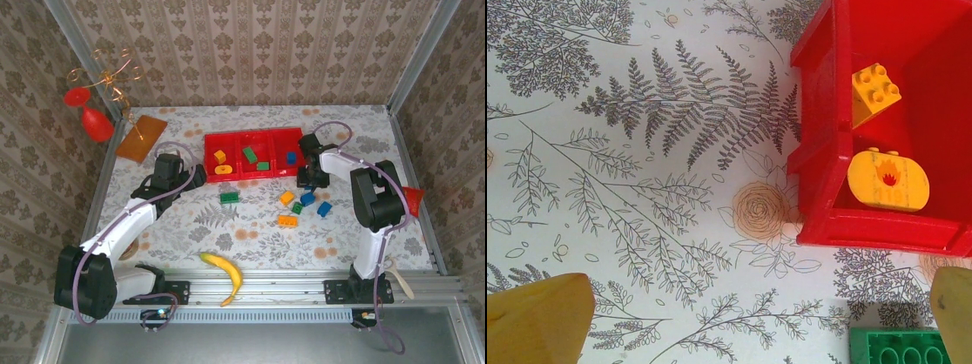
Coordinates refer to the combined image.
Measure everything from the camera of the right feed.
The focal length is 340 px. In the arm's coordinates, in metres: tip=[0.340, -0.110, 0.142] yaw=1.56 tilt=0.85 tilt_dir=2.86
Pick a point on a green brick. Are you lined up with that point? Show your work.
Green brick: pixel (900, 353)
Where the gripper would land if lowered vertically: (700, 290)
Error right in the image ≈ 0.121 m
Error up in the image ≈ -0.039 m
Image right, in the arm's axes = (cos(yaw), sin(yaw)) = (cos(1.56), sin(1.56)) = (0.011, 1.000)
Image up, in the arm's axes = (-sin(yaw), cos(yaw)) = (-1.000, 0.011)
Move = error right * image right + error up * image up = 0.121 * (0.011, 1.000) + (-0.039) * (-1.000, 0.011) = (0.040, 0.121) m
New position = tip + move = (0.340, -0.110) + (0.040, 0.121) = (0.380, 0.011) m
Distance to move = sqrt(0.040^2 + 0.121^2) = 0.127 m
Lined up (within 0.02 m)? 0.127 >= 0.02, so no
